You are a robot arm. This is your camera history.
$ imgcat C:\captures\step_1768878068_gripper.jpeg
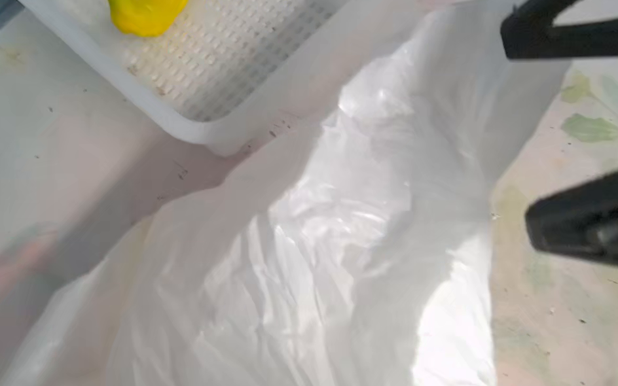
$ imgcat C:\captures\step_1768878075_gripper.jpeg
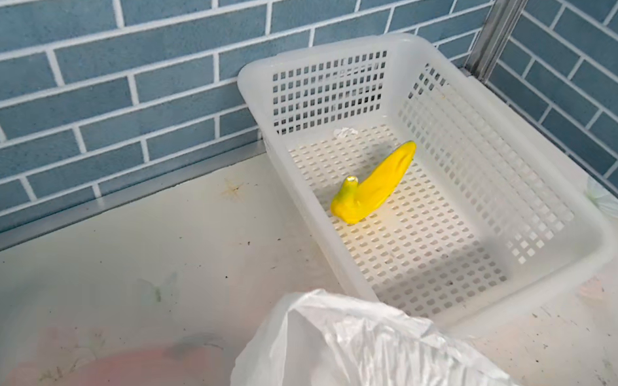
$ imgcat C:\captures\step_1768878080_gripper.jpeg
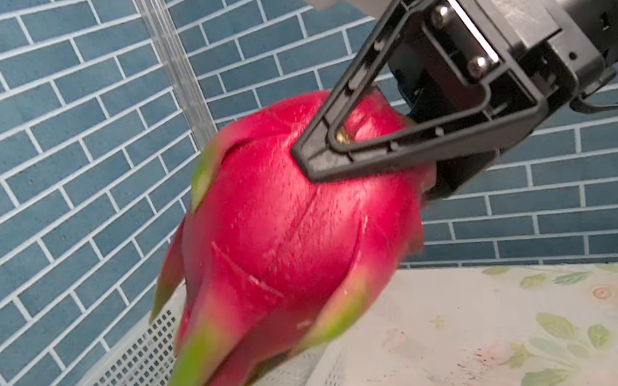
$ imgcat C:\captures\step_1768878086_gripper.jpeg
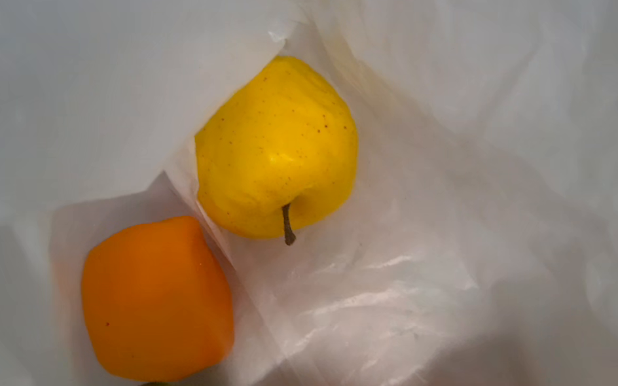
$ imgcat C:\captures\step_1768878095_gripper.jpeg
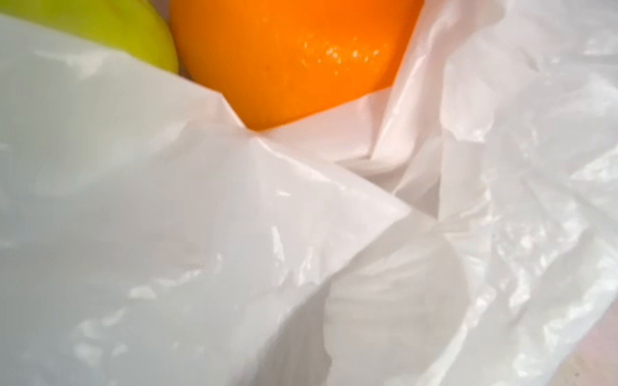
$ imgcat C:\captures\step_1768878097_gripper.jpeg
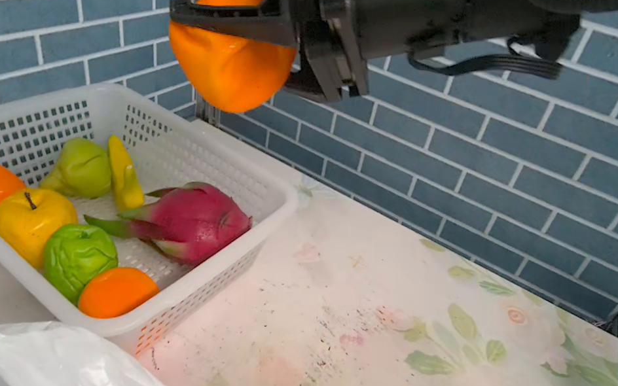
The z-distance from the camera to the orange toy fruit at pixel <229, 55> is 0.24 meters.
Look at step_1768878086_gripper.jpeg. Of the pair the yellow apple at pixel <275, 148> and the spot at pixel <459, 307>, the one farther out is the spot at pixel <459, 307>.
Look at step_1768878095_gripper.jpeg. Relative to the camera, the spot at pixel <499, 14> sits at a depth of 0.11 meters.
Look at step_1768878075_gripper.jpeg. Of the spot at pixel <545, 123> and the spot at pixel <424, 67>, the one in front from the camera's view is the spot at pixel <424, 67>.
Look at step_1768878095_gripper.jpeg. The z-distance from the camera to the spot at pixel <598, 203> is 0.12 meters.
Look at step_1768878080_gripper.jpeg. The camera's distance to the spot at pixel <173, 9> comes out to 0.78 meters.
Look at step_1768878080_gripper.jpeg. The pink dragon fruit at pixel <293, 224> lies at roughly 0.14 meters from the camera.
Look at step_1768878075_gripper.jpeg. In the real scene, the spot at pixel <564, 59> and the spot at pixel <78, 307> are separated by 0.72 meters, point to point.
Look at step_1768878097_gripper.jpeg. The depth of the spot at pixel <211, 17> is 0.23 meters.
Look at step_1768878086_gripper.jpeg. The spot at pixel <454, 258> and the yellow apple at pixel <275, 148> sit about 0.11 meters from each other.
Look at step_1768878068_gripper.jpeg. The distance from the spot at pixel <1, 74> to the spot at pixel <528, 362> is 0.52 meters.
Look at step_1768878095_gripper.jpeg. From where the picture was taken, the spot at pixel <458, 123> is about 0.11 meters away.
